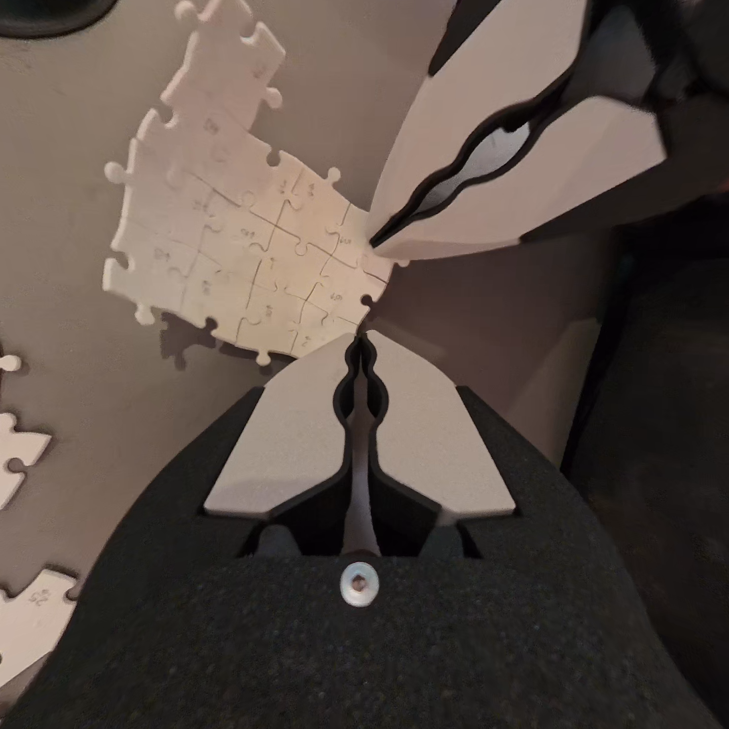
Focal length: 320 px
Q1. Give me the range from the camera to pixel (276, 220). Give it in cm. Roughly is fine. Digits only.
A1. 14

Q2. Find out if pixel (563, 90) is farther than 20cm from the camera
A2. nope

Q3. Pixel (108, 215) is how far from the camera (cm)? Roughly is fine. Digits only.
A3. 13

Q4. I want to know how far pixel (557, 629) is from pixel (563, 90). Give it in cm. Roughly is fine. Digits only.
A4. 15

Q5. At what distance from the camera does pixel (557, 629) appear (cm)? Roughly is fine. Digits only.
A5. 4

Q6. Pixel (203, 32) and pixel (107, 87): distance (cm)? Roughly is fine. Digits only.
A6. 9

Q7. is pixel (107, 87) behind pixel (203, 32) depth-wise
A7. yep

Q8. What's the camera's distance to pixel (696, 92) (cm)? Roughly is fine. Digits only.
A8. 9

